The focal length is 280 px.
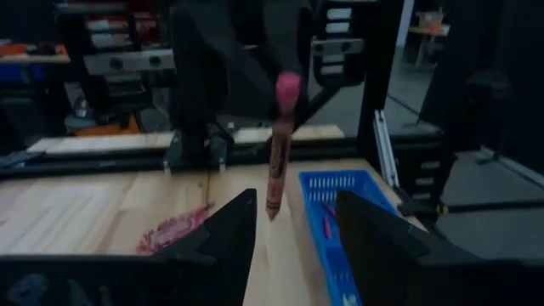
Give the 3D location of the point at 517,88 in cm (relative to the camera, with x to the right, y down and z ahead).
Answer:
(187.4, -51.2, 209.6)

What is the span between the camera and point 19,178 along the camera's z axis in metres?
0.521

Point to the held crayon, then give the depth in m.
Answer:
(278, 166), 0.137 m

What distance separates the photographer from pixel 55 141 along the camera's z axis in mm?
649

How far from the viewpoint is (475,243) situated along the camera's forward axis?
1.502 meters

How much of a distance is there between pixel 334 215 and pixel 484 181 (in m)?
2.170

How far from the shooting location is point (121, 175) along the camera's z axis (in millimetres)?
536

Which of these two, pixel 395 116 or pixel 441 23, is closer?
pixel 395 116

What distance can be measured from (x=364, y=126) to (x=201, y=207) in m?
0.361

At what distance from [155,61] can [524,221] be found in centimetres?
222.1

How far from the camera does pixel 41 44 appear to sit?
2342 millimetres

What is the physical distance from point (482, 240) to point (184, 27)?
1916 millimetres

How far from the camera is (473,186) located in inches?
77.58

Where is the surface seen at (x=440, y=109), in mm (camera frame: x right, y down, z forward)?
(1570, -434, 2569)

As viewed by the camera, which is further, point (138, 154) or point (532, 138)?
point (532, 138)

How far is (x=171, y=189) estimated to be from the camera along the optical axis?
494 mm

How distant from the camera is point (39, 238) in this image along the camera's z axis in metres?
0.389

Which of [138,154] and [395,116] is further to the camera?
[395,116]
